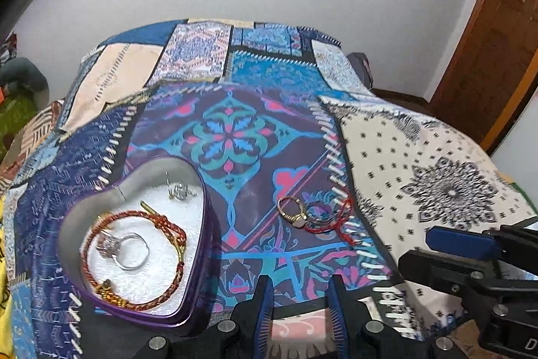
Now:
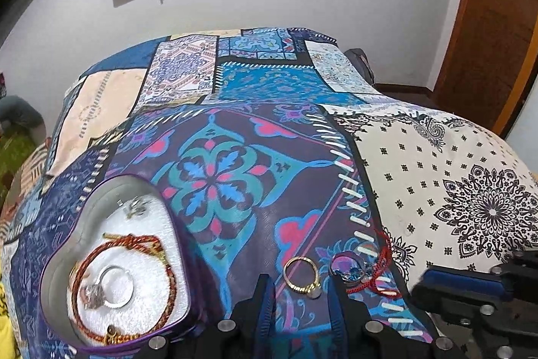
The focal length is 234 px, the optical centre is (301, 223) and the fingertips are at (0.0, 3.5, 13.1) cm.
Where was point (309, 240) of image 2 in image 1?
[298, 186]
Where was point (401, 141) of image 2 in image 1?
[379, 131]
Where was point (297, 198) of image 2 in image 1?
[292, 155]
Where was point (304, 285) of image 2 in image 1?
[292, 216]
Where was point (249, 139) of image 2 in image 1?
[260, 111]
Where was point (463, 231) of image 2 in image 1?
[424, 203]
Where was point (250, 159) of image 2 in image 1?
[260, 124]
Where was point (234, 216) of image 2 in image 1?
[244, 159]
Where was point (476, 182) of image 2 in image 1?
[441, 169]
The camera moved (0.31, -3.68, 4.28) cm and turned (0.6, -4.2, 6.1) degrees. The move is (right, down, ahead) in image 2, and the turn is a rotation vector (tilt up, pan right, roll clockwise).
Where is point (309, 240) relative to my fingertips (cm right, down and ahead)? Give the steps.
In image 1: (298, 186)
Lens distortion: small
Corrected for the turn = (298, 186) rotated by (-0.6, 4.2, -6.1) degrees = (311, 188)
Disparity in y = 188 − 240 = -52 px
Pixels from centre = 188 − 223 = -35 px
Depth = (focal length × move down − pixels from centre × move ahead) ÷ disparity = (234 × (-3.68) − (-35) × 4.28) ÷ (-52) = (-861.12 − (-149.8)) ÷ (-52) = -711.32 ÷ (-52) = 13.7 cm
Right of the camera = (x − centre x) × depth ÷ focal length = (309 − 301) × 13.7 ÷ 234 = 0.5 cm
Down from the camera = (y − centre y) × depth ÷ focal length = (240 − 223) × 13.7 ÷ 234 = 1.0 cm
Offset = (right, down, depth) − fingertips = (0.5, 1.0, 13.7) − (0.0, 3.5, 13.1) = (0.5, -2.5, 0.6) cm
Is that point where the fingertips would close? no
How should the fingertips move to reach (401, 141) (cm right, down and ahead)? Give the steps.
In image 1: (379, 131)
Lens distortion: too large to triangulate
Depth ≈ 18.8 cm
Right of the camera ≈ 9.0 cm
Down from the camera ≈ -7.4 cm
Offset = (right, down, depth) − fingertips = (9.0, -7.4, 18.8) − (0.0, 3.5, 13.1) = (9.0, -10.9, 5.7) cm
Is that point where the fingertips would close? no
